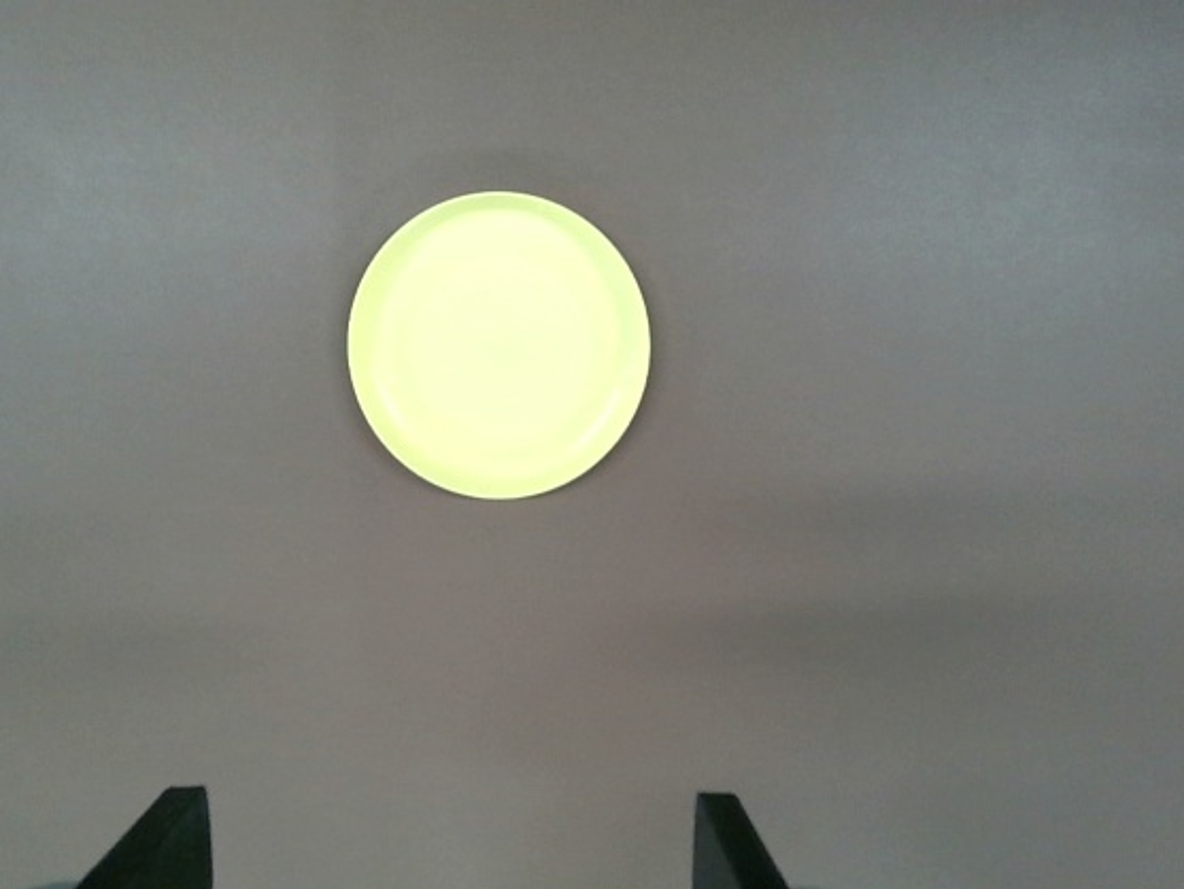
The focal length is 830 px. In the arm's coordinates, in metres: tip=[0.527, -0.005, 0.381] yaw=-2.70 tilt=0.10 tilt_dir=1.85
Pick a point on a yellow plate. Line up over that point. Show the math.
Yellow plate: at (500, 345)
Going straight down, the gripper lands at: (501, 483)
Error right in the picture ≈ 0.002 m
Error up in the picture ≈ 0.088 m
Picture right, in the arm's axes = (cos(yaw), sin(yaw)) = (cos(-2.70), sin(-2.70)) = (-0.904, -0.427)
Picture up, in the arm's axes = (-sin(yaw), cos(yaw)) = (0.427, -0.904)
Move = error right * picture right + error up * picture up = 0.002 * (-0.904, -0.427) + 0.088 * (0.427, -0.904) = (0.036, -0.080) m
New position = tip + move = (0.527, -0.005) + (0.036, -0.080) = (0.563, -0.085) m
Length of the move = sqrt(0.036^2 + (-0.080)^2) = 0.088 m
Already lined up (within 0.02 m)? 0.088 >= 0.02, so no
